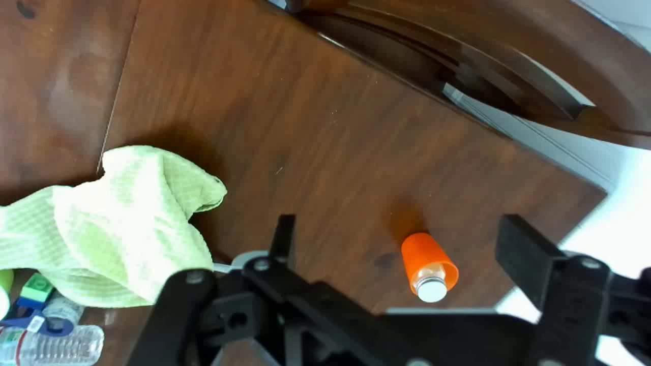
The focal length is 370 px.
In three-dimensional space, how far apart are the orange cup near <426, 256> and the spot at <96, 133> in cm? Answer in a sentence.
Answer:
I'd say 48.9 cm.
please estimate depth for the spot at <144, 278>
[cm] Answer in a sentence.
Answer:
It's 48.4 cm away.
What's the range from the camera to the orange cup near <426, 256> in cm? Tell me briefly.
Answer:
57.8 cm.
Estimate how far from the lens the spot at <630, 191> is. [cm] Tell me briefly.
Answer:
Approximately 66.6 cm.
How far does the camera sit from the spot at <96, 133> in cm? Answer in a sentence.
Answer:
It's roughly 47.0 cm from the lens.
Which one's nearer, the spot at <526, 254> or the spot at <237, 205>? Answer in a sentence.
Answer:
I'd say the spot at <526, 254>.
